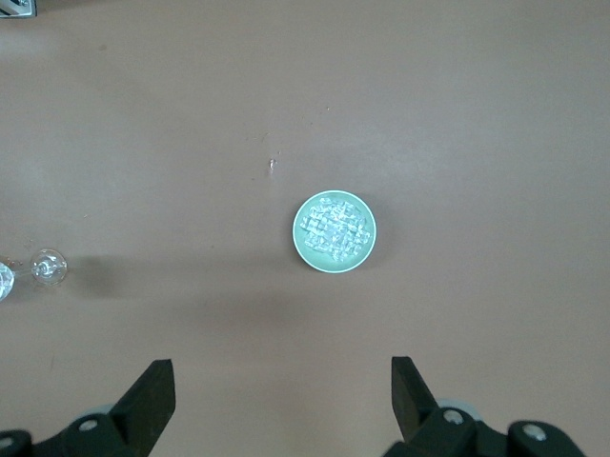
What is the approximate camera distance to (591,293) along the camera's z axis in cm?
63.1

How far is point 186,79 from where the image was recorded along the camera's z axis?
0.645 m

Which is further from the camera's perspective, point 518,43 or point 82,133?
point 82,133

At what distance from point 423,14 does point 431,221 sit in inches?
13.65

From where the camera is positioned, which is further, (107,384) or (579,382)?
(107,384)

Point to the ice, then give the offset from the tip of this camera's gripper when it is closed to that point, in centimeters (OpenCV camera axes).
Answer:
(334, 229), offset (5.6, -6.0, 46.1)

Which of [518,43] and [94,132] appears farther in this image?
[94,132]

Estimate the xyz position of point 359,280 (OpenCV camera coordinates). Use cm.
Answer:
(9.3, 8.9, 65.5)

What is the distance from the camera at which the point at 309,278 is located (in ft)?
2.167

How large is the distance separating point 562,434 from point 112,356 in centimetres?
76.9

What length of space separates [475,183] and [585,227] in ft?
0.663

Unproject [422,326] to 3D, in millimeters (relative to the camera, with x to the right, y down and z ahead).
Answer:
(206, 171, 655)

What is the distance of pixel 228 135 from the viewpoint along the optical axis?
0.648m

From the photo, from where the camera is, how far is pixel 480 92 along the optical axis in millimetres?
615

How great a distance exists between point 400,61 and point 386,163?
17.2 centimetres

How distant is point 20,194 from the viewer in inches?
26.85

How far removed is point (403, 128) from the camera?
0.628 meters

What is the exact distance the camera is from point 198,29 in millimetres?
636
